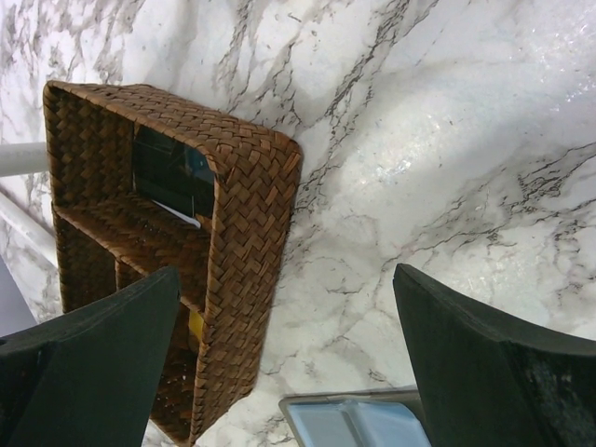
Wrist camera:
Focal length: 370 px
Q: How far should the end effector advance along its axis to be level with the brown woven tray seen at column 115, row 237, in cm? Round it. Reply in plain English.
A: Ignoring sideways offset, the brown woven tray seen at column 115, row 237 is ahead of the fingertips along the approach axis by 10 cm.
